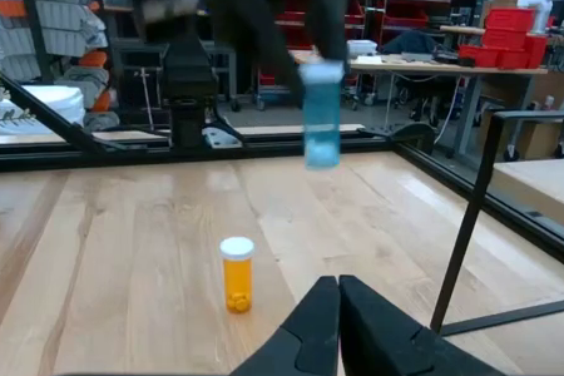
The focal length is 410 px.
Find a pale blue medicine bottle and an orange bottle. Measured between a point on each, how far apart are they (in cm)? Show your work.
Pale blue medicine bottle: pixel (321, 117), depth ≈ 24.1 cm
Orange bottle: pixel (236, 275), depth ≈ 32.3 cm
Difference across the image ≈ 12.2 cm
Depth difference = 32.3 − 24.1 = 8.2 cm
Distance = √(difference across the image² + depth difference²) = √(12.2² + 8.2²) = 14.7 cm
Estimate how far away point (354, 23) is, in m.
4.150
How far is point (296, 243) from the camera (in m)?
0.445
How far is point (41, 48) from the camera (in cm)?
218.5
